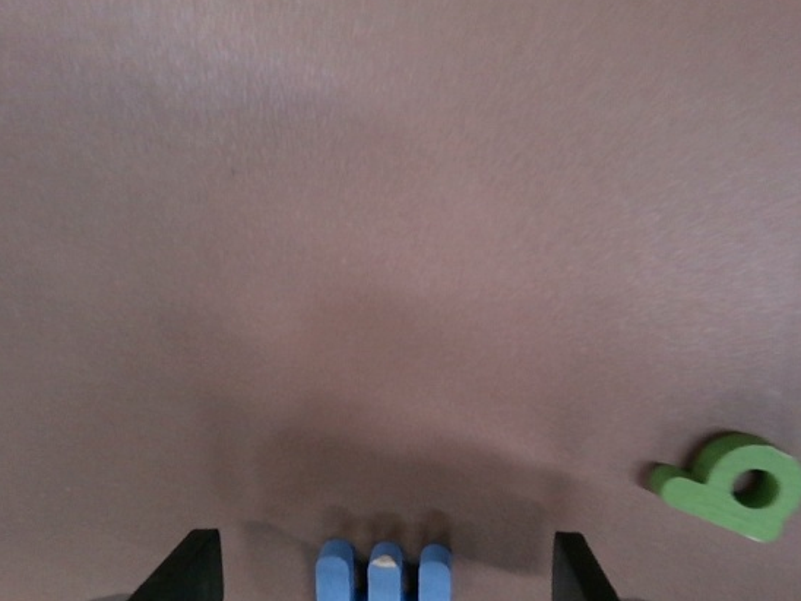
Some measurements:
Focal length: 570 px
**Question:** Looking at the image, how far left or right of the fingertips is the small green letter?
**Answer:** Right 3.7 inches.

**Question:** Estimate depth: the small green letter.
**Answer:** 5.5 inches.

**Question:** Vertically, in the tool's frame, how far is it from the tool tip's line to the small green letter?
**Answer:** Up 1.0 inches.

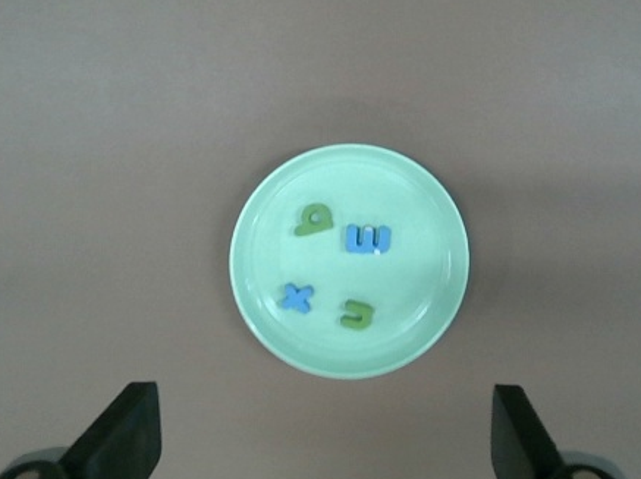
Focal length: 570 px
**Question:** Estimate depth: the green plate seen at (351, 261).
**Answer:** 19.5 inches.

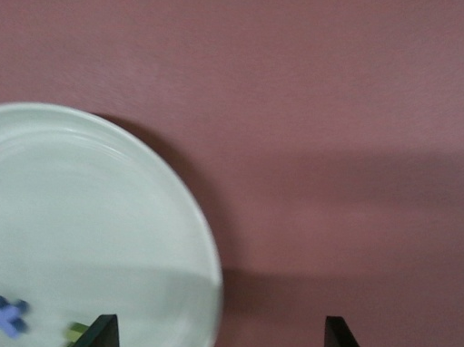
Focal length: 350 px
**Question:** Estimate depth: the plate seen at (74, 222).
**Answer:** 8.4 inches.

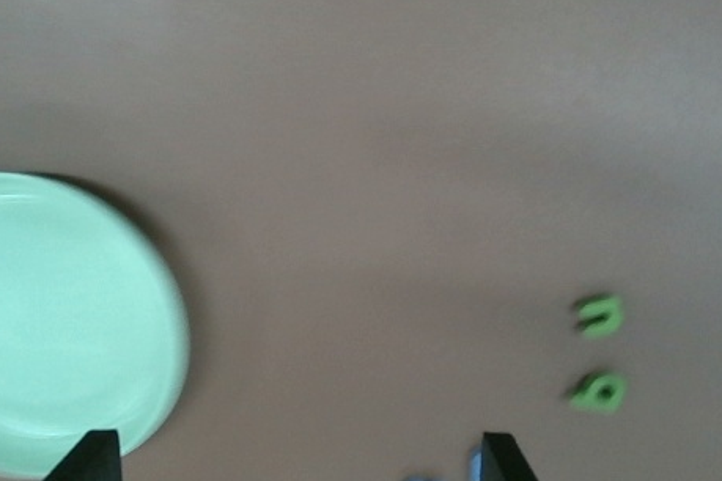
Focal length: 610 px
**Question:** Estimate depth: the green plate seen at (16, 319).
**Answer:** 15.4 inches.

